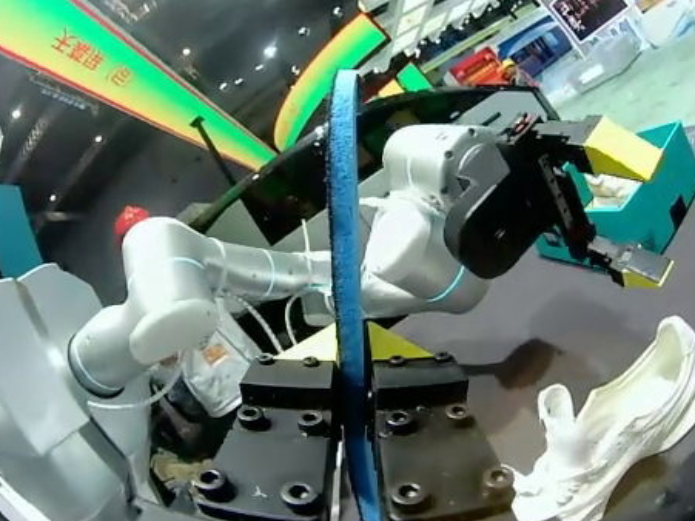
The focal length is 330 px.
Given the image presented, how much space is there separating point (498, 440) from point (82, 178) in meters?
8.148

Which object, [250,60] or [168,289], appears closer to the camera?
[168,289]

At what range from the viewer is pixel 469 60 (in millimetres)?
5739

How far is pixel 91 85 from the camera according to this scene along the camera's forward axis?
387.1 centimetres

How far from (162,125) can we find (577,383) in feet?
23.787

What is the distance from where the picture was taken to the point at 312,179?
2.671 m

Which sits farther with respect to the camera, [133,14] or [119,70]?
[119,70]

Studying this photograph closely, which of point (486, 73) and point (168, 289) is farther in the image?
point (486, 73)

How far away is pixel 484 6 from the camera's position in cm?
578.8

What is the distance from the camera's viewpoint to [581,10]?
387.4 cm

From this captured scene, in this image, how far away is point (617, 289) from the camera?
0.421m

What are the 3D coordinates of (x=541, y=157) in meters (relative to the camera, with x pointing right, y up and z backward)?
(0.139, 0.068, -0.195)

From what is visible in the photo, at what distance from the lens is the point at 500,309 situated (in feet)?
2.251

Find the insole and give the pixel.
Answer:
[344, 316]

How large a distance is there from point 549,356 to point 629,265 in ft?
1.140

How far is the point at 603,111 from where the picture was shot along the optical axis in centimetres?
314.1

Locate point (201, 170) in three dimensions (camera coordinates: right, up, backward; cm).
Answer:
(-306.4, 178.1, -613.1)

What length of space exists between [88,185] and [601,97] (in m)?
10.323
